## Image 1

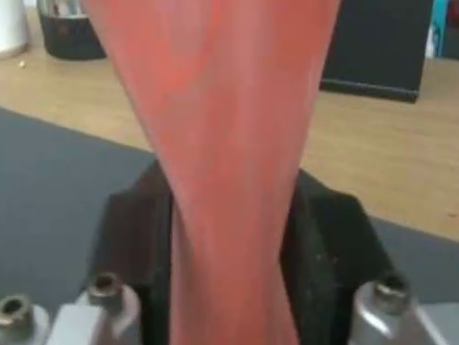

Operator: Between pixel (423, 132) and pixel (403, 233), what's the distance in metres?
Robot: 0.120
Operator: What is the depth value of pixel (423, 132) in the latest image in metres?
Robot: 0.405
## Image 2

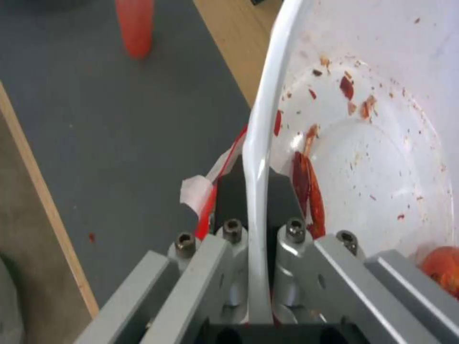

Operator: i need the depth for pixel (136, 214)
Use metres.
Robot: 0.411
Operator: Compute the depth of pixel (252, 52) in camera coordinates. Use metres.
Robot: 0.586
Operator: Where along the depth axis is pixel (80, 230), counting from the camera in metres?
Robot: 0.379
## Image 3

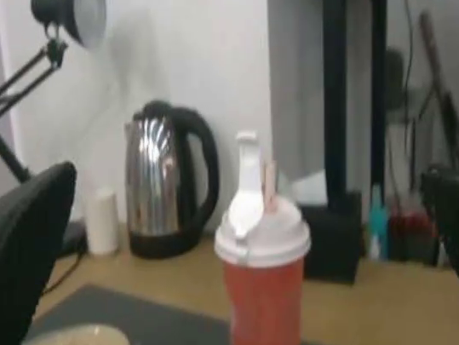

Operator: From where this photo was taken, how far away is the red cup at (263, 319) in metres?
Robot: 0.364
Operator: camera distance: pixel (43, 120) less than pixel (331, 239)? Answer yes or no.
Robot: no
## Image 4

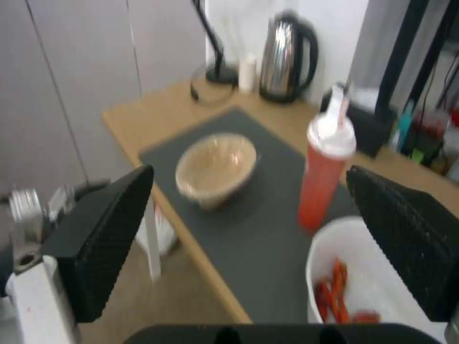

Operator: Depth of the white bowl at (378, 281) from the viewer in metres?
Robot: 0.437
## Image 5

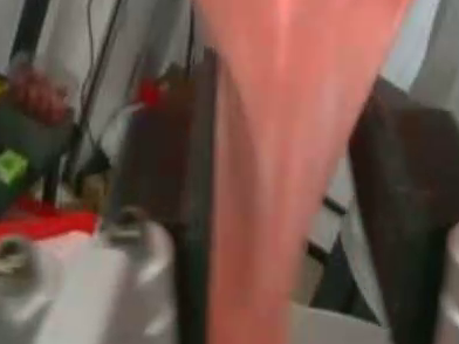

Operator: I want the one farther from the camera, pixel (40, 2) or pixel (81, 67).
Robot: pixel (81, 67)
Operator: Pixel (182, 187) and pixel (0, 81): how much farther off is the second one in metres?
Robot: 1.091
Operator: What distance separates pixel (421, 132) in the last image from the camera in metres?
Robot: 0.105
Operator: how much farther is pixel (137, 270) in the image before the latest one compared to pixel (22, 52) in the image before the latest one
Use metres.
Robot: 0.284
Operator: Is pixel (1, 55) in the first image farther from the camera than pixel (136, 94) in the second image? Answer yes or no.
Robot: yes
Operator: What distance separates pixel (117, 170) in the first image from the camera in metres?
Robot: 0.377
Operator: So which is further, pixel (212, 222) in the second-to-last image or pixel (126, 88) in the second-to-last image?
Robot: pixel (126, 88) in the second-to-last image
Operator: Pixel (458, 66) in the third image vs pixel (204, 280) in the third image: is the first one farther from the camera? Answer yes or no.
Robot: yes
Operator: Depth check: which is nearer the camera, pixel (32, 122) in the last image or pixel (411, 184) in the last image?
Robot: pixel (411, 184) in the last image
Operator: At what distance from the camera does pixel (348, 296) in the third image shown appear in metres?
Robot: 0.671
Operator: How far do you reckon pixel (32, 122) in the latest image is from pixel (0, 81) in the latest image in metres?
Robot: 0.113
